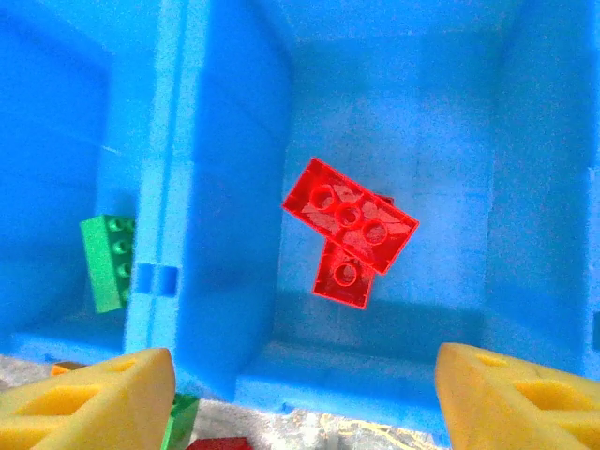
If a tracker's offset is estimated x minus true x (rightward positive), and it put the estimate on the green brick @ (107,233) when the truth was the red lego @ (344,211), is the offset negative or positive?
Answer:
Negative.
Suppose a toss meant for the green brick @ (107,233) hit the red lego @ (344,211) instead. Did it go wide to the left or right of the target, as seen by the camera?
Answer:
Right.
